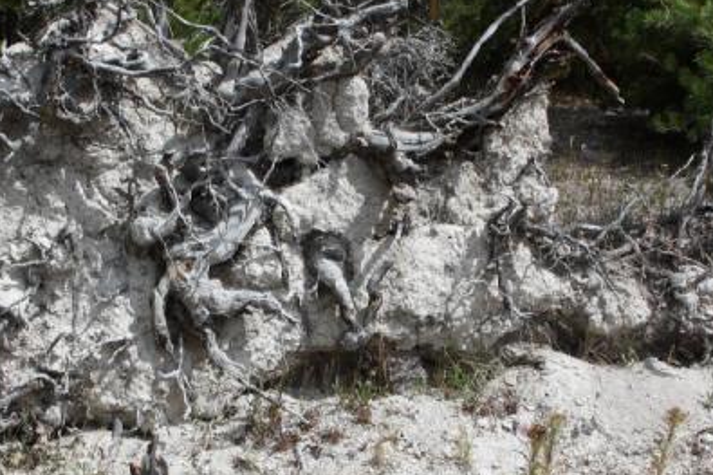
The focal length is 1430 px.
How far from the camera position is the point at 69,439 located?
6329 mm

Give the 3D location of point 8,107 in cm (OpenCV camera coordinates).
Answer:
(-158, -59, 644)

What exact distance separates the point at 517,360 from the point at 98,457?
7.17 feet

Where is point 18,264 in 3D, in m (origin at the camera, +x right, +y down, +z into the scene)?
(-1.49, 0.12, 6.23)

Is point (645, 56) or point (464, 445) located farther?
point (645, 56)

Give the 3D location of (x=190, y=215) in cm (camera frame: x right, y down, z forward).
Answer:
(-78, -10, 672)

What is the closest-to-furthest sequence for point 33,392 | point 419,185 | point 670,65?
point 33,392 → point 419,185 → point 670,65

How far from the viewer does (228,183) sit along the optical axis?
6.72m

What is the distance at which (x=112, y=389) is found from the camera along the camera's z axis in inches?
251

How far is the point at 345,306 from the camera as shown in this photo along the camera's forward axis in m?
6.74

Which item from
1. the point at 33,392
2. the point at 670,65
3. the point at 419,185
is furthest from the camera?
the point at 670,65

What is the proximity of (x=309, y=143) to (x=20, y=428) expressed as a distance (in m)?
1.92

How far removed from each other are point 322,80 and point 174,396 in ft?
5.44

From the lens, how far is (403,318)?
22.7ft

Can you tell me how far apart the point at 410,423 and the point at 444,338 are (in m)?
0.54

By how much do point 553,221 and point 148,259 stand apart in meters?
2.23

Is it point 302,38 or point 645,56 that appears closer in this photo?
point 302,38

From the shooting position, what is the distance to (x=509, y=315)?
7.12m

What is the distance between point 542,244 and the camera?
23.8ft

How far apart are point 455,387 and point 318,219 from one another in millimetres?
1063

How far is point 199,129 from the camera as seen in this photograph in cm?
687

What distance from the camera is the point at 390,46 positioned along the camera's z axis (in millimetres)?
7605

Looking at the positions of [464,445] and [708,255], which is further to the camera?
[708,255]
